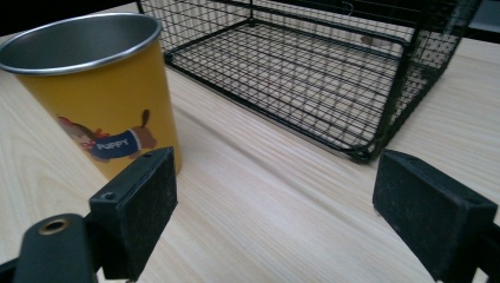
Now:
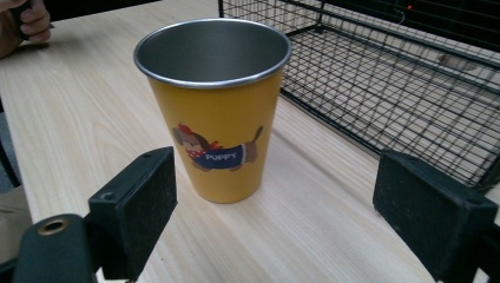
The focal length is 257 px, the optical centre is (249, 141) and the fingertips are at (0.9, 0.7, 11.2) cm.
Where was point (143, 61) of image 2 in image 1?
[6, 60]
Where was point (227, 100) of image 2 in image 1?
[100, 84]
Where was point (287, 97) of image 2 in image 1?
[213, 88]
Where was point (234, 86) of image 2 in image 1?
[101, 66]
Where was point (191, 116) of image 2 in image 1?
[66, 105]
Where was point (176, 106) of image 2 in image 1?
[48, 98]
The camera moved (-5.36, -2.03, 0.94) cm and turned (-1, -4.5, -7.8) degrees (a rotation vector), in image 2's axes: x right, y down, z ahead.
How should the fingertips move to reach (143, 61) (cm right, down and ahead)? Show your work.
Same point in image 1: (6, 60)
Lens distortion: small
Without the rotation = (6, 60) rotated by (1, 4.5, 7.8) degrees = (53, 31)
Disparity in x = 53 - 143 = -90 px
Pixels from centre = 53 - 249 = -196 px
Depth = (focal length · move right - pixels from centre · move ahead) / disparity = (257 · (-5.36) - (-196) · 0.94) / (-90) = (-1377.52 - (-184.24)) / (-90) = -1193.28 / (-90) = 13.3 cm
Right of the camera = (x - centre x) · depth / focal length = (143 - 249) · 13.3 / 257 = -5.5 cm
Down from the camera = (y - centre y) · depth / focal length = (61 - 141) · 13.3 / 257 = -4.1 cm
Offset = (right, down, depth) - fingertips = (-5.5, -4.1, 13.3) - (0.9, 0.7, 11.2) = (-6.4, -4.8, 2.1) cm
Between the fingers? no
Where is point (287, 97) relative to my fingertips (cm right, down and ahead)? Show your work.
Same point in image 1: (213, 88)
Lens distortion: small
Without the rotation = (213, 88) rotated by (1, 4.5, 7.8) degrees = (241, 81)
Disparity in x = 241 - 287 = -46 px
Pixels from centre = 241 - 249 = -8 px
Depth = (focal length · move right - pixels from centre · move ahead) / disparity = (257 · (-5.36) - (-8) · 0.94) / (-46) = (-1377.52 - (-7.52)) / (-46) = -1370 / (-46) = 29.8 cm
Right of the camera = (x - centre x) · depth / focal length = (287 - 249) · 29.8 / 257 = 4.4 cm
Down from the camera = (y - centre y) · depth / focal length = (97 - 141) · 29.8 / 257 = -5.1 cm
Offset = (right, down, depth) - fingertips = (4.4, -5.1, 29.8) - (0.9, 0.7, 11.2) = (3.5, -5.8, 18.6) cm
Between the fingers? no
